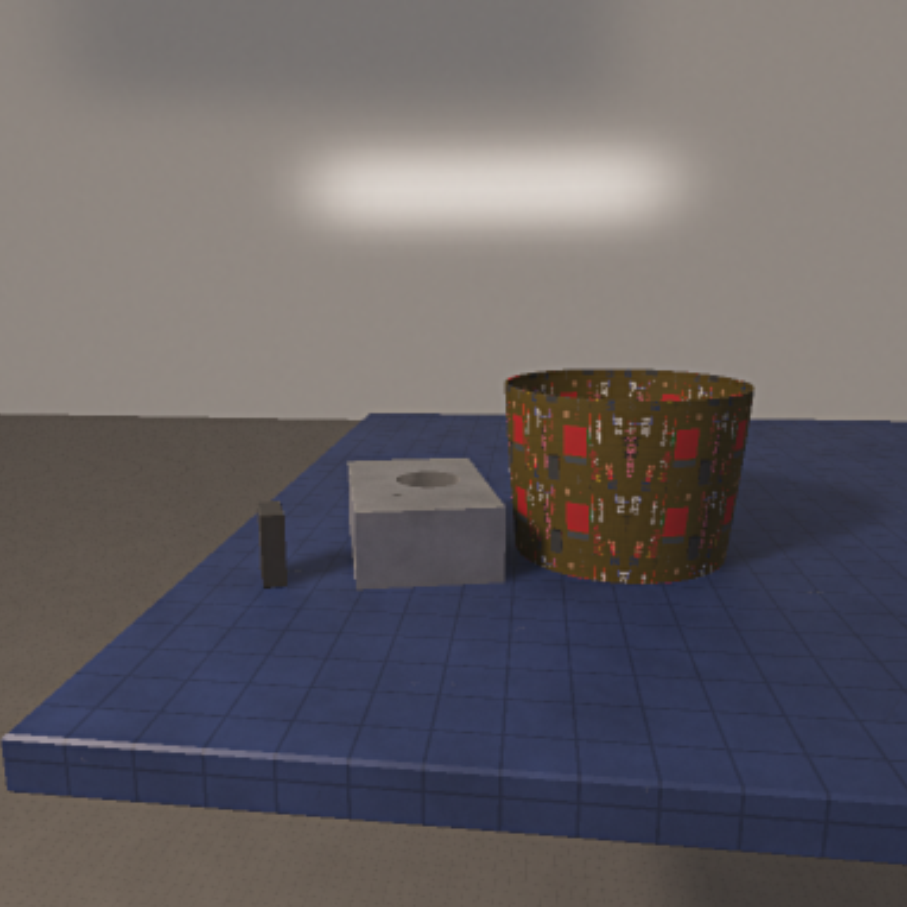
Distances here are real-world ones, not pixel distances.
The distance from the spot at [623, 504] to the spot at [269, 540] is 23.0 centimeters.
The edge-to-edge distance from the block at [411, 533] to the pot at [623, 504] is 1.8 centimeters.
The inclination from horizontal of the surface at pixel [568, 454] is 85°.
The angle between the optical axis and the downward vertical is 78°.
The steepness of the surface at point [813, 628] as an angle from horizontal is 0°.
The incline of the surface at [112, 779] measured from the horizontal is 90°.
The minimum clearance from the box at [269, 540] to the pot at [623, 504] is 16.6 centimeters.
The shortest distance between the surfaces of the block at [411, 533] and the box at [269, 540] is 4.5 centimeters.
